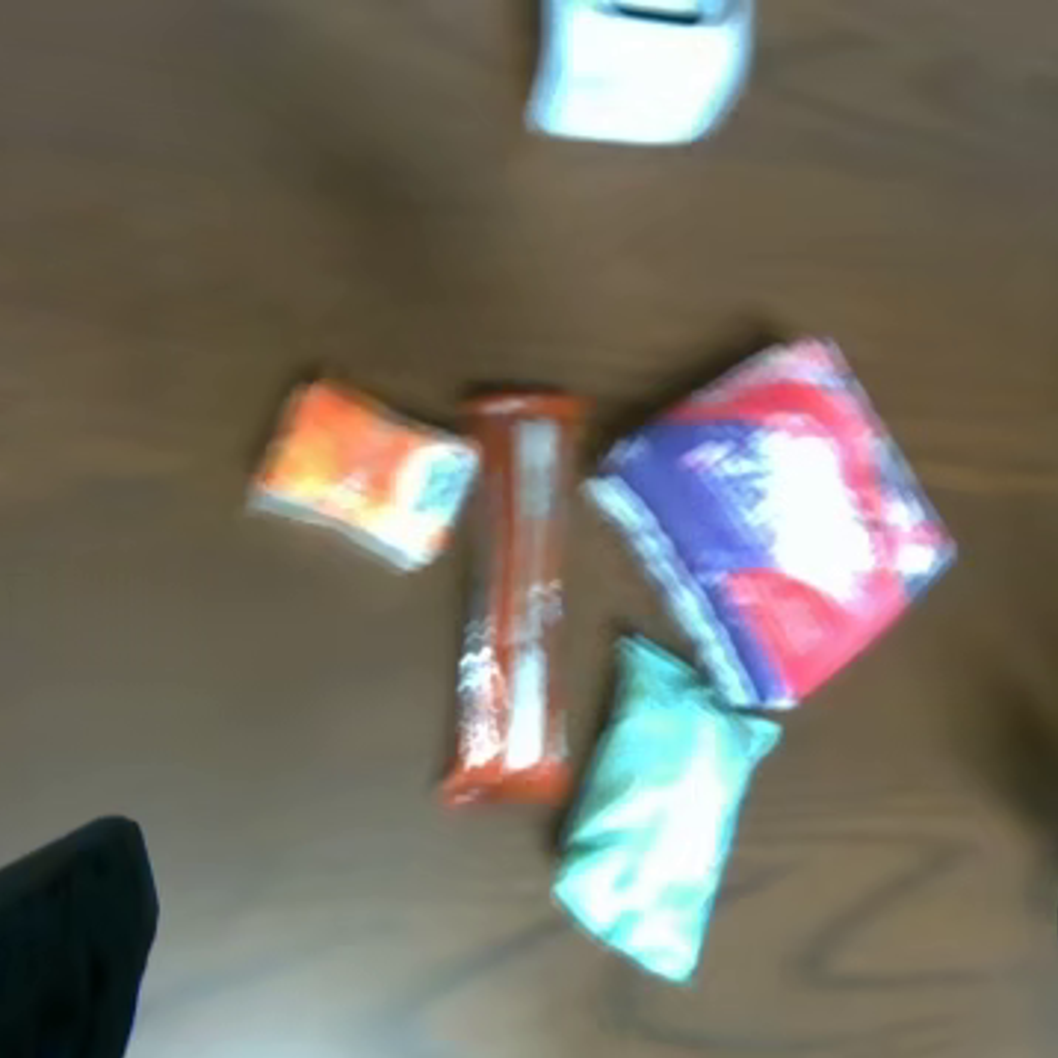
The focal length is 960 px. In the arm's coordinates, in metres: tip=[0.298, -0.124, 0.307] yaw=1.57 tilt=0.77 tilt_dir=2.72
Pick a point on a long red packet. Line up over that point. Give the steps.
Long red packet: pixel (509, 758)
Where the gripper would land: (306, 786)
Offset right in the picture ≈ 0.078 m
Offset up in the picture ≈ 0.012 m
Picture right, in the arm's axes = (cos(yaw), sin(yaw)) = (cos(1.57), sin(1.57)) = (0.001, 1.000)
Picture up, in the arm's axes = (-sin(yaw), cos(yaw)) = (-1.000, 0.001)
Move = offset right * picture right + offset up * picture up = 0.078 * (0.001, 1.000) + 0.012 * (-1.000, 0.001) = (-0.012, 0.078) m
Goal = tip + move = (0.298, -0.124) + (-0.012, 0.078) = (0.286, -0.046) m
Length of the move = sqrt((-0.012)^2 + 0.078^2) = 0.079 m
Lined up to begin with (within 0.02 m)? 0.079 >= 0.02, so no
